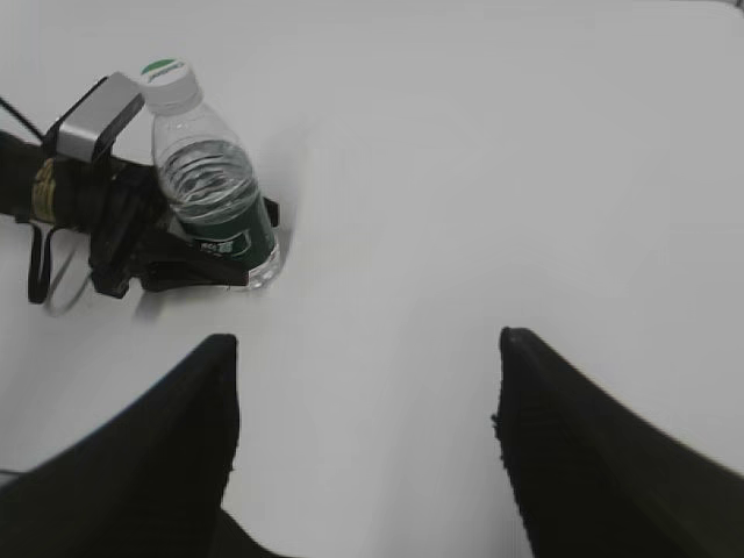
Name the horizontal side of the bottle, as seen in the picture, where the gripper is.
Right
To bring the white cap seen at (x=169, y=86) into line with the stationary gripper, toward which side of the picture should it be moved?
Right
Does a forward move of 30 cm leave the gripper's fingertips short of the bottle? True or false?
False
